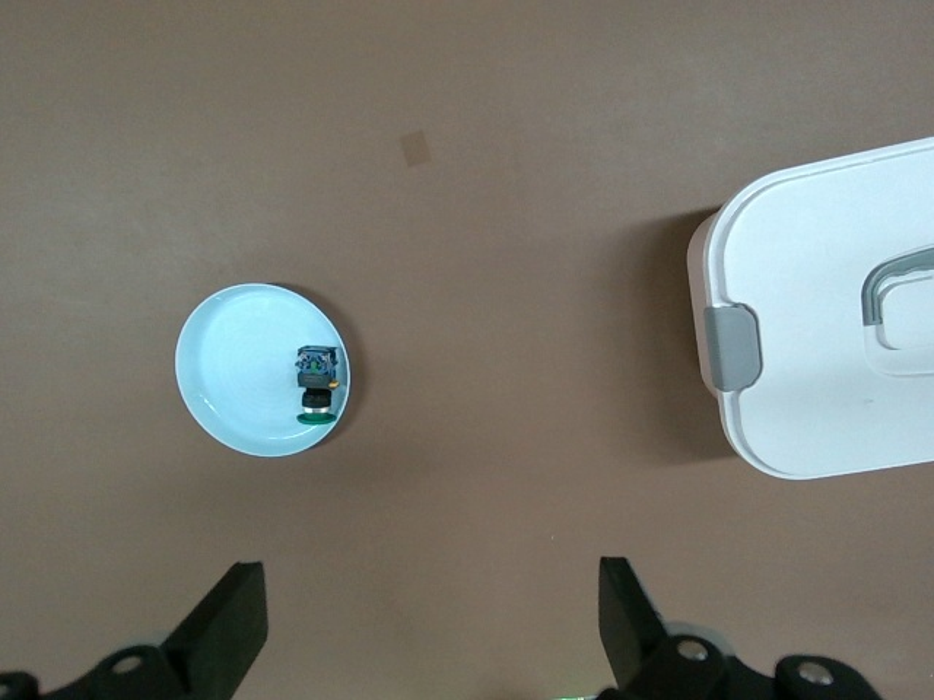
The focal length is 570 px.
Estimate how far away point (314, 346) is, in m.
0.59
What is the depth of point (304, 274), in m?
0.58
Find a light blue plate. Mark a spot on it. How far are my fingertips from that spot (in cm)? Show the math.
Where the fingertips would meet: at (436, 569), depth ≈ 16.4 cm
Light blue plate: at (241, 339), depth ≈ 59.7 cm
Forward = object depth - fingertip depth = 59.7 - 16.4 = 43.3 cm
Right of the fingertips ≈ -23.3 cm
Down from the fingertips ≈ -8.0 cm
Distance = √(forward² + right² + down²) = √(43.3² + (-23.3)² + (-8.0)²) = 49.8 cm
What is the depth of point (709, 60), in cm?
51.6
